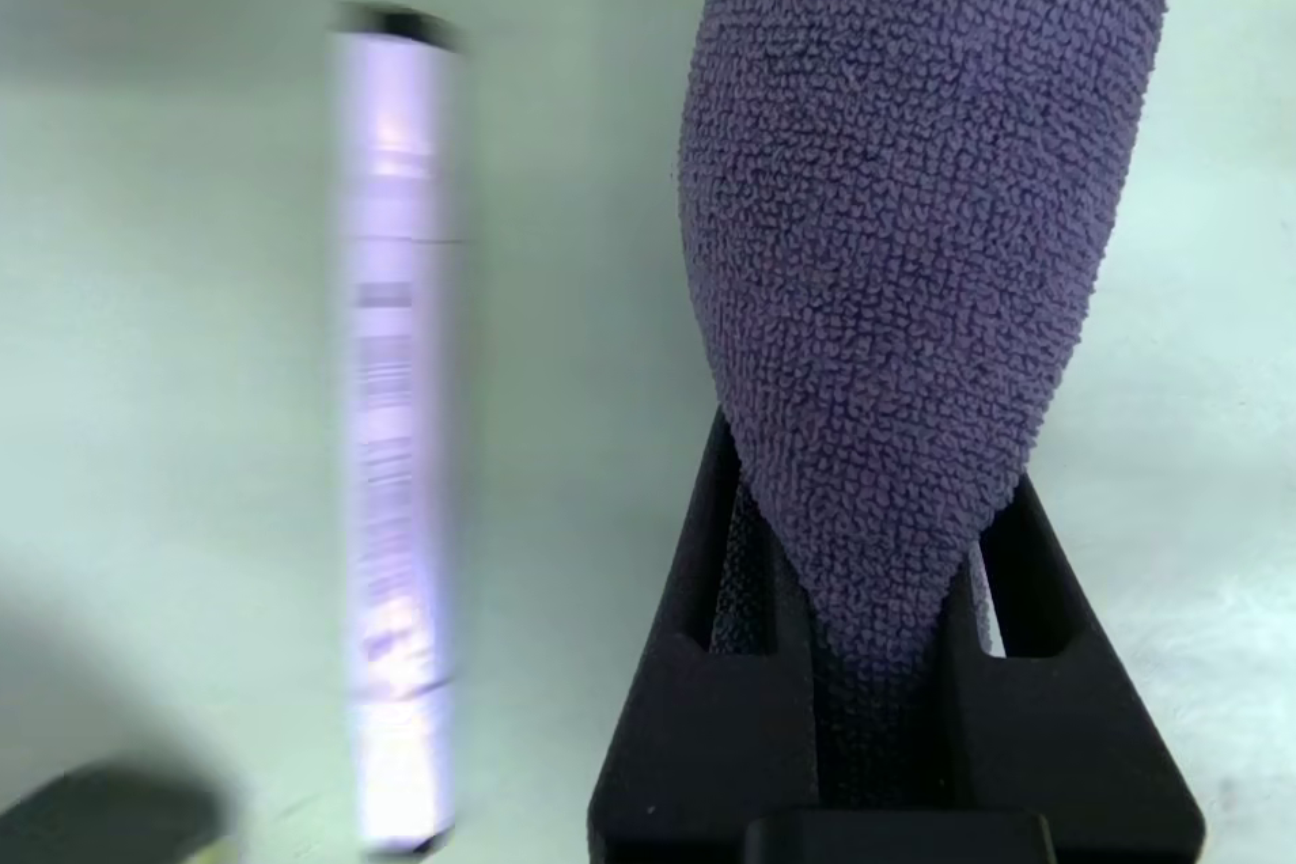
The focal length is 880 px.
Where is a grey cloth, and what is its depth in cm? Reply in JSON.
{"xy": [925, 49], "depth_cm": 7.2}
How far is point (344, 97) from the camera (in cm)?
15.8
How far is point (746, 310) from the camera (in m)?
0.083
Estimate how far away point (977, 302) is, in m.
0.077
